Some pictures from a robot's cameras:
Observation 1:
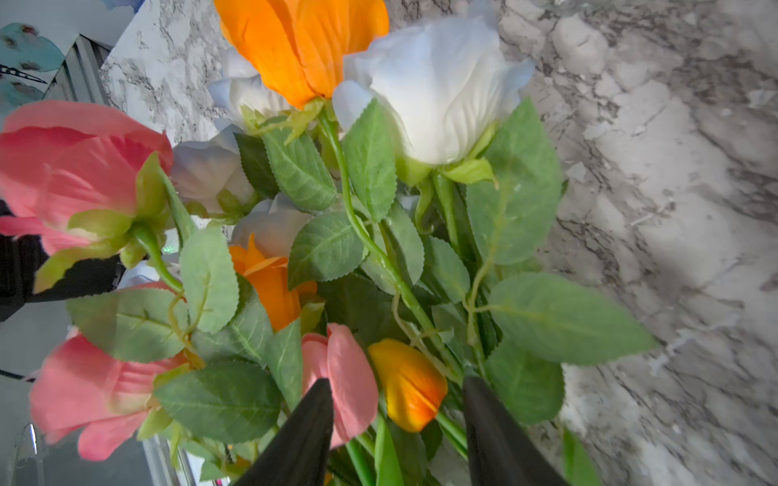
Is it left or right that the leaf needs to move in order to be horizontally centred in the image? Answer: Right.
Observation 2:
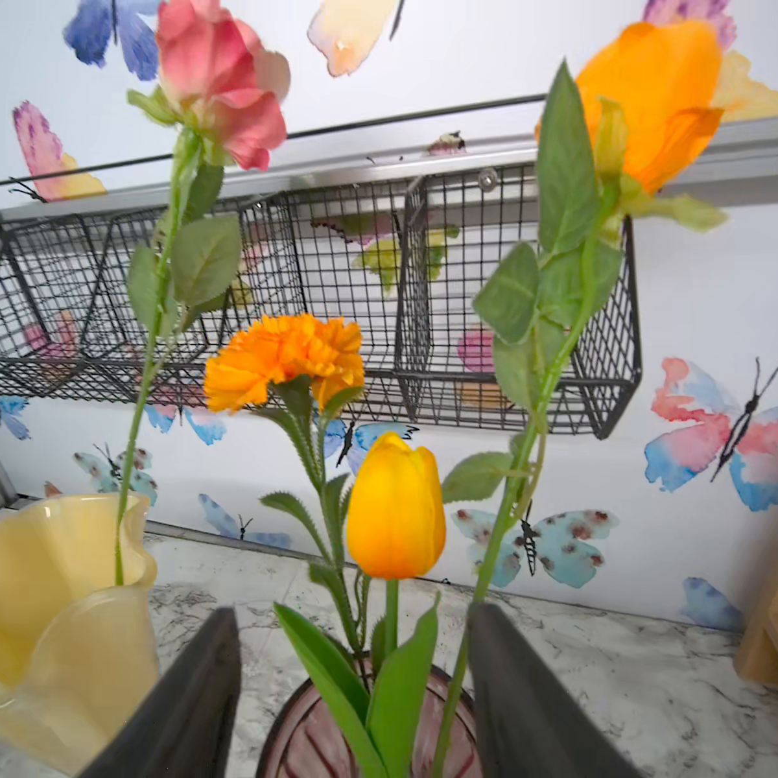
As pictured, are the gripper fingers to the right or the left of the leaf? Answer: Left.
